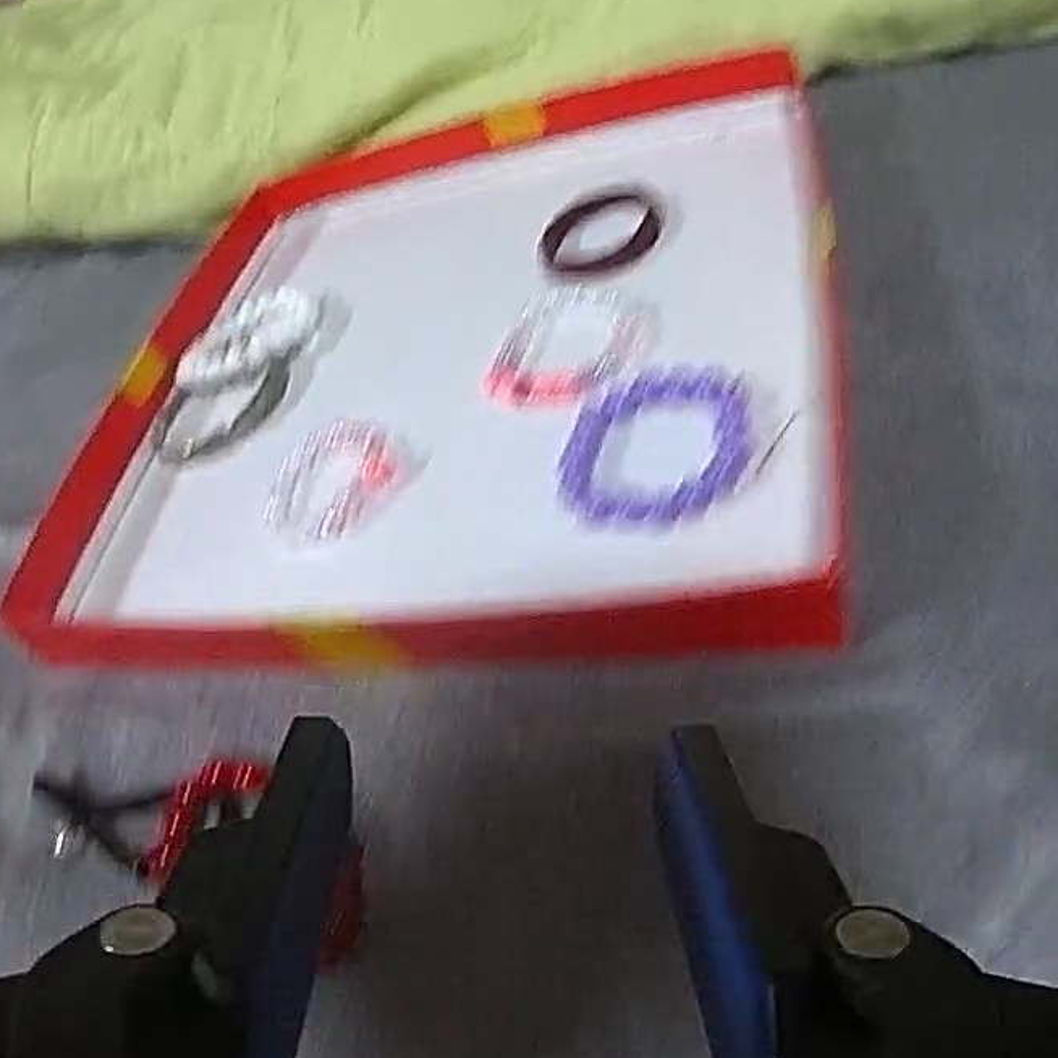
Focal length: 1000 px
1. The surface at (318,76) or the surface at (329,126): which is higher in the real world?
surface at (318,76)
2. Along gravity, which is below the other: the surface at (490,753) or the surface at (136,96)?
surface at (490,753)
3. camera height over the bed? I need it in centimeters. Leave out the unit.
20.3
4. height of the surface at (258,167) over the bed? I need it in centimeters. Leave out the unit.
3.2
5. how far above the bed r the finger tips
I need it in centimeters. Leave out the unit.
9.3
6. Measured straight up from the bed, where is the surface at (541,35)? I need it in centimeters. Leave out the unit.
4.3
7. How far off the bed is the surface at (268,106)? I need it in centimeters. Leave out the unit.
5.5
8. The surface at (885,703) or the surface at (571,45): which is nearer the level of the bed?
surface at (885,703)
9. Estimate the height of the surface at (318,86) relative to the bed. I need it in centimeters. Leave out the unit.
5.5
